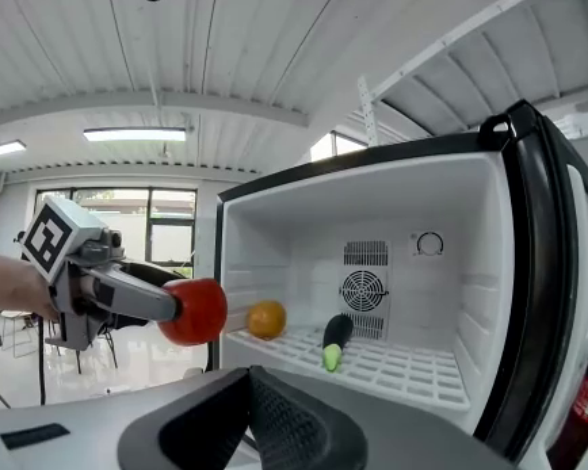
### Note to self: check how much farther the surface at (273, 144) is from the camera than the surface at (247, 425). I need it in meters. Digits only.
2.958

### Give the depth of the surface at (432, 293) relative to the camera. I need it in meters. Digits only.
0.333

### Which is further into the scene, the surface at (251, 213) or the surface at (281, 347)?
surface at (251, 213)

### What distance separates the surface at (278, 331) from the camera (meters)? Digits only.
0.314

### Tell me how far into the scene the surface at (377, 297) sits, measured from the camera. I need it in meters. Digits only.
0.377

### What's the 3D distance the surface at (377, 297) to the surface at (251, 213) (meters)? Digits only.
0.284

